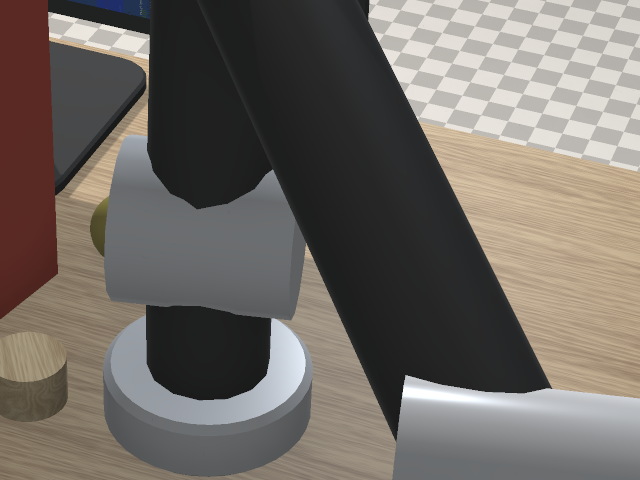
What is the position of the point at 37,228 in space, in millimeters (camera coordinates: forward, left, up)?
(1168, 157, 6)

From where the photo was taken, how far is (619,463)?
2.518 ft

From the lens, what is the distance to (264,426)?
3.469 feet

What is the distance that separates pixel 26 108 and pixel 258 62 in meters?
0.267

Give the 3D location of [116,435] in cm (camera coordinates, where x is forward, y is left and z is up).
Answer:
(108.2, 10.5, -10.1)

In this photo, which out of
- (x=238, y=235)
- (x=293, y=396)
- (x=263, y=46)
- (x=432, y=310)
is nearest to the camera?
(x=432, y=310)

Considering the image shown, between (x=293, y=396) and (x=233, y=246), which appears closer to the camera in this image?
(x=233, y=246)

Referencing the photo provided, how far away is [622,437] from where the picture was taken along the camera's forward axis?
773 mm

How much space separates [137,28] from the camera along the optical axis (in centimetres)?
125.4

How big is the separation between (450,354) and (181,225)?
236mm

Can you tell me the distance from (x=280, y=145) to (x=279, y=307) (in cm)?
16.2

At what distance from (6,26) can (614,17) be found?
196.9 cm

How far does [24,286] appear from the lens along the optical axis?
3.863ft

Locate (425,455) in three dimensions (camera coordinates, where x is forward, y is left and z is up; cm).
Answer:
(77.0, -3.9, -7.9)

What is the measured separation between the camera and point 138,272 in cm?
101.0

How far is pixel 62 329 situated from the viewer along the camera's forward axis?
3.815 ft

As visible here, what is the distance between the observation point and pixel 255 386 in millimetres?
1076

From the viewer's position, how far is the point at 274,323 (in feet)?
3.670

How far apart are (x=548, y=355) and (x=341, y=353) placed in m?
0.115

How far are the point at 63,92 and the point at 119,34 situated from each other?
1.523m

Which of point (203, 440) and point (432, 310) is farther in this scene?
point (203, 440)

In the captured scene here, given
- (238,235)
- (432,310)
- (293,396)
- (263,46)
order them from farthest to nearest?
1. (293,396)
2. (238,235)
3. (263,46)
4. (432,310)

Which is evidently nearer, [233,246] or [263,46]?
[263,46]
